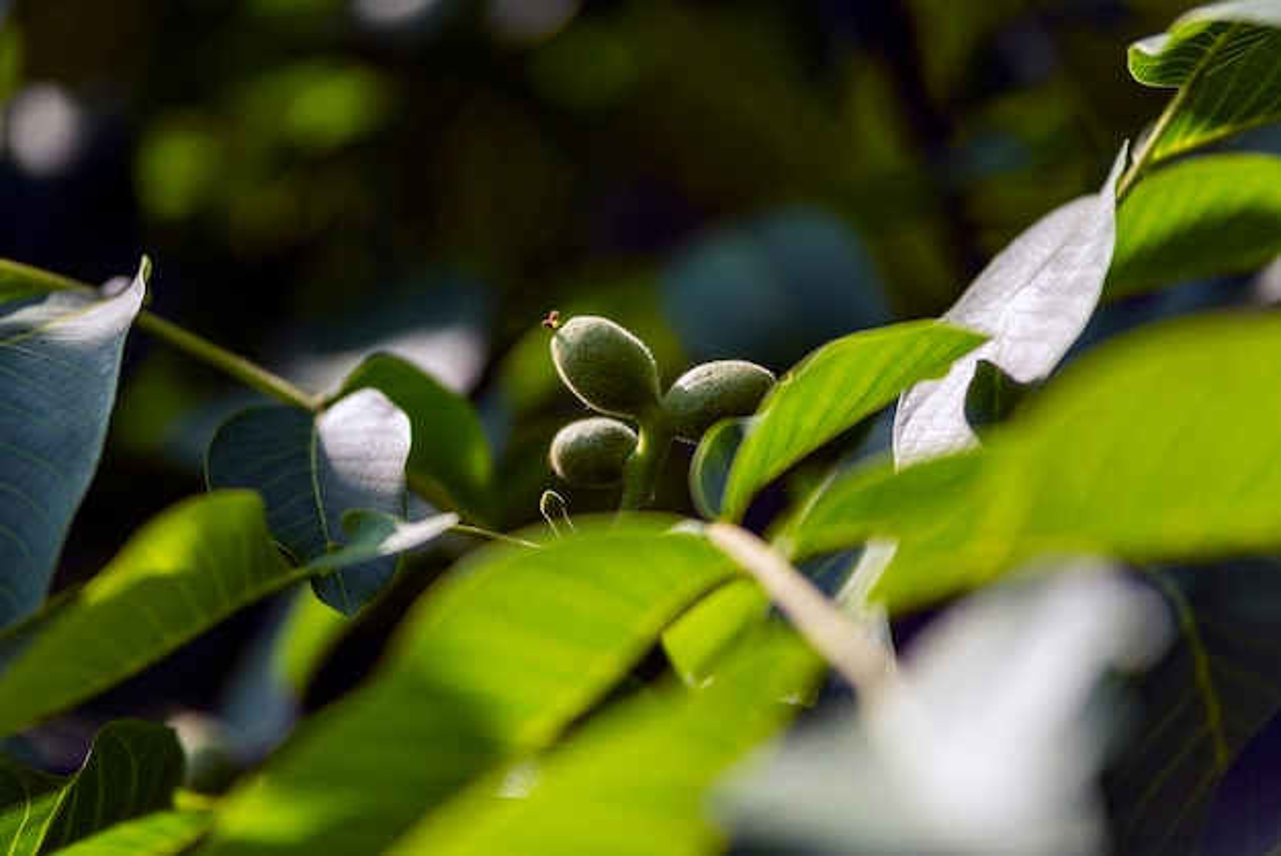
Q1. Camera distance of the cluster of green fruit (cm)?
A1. 47.1

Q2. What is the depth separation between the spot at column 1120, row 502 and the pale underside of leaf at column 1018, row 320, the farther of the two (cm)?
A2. 10.5

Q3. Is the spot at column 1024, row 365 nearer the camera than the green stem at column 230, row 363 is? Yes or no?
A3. yes

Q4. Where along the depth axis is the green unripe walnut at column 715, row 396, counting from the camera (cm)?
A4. 46.5

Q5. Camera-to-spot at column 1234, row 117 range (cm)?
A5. 46.1

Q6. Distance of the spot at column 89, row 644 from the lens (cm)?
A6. 37.1

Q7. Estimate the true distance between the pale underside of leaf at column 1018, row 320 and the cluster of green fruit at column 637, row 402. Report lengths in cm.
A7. 8.6

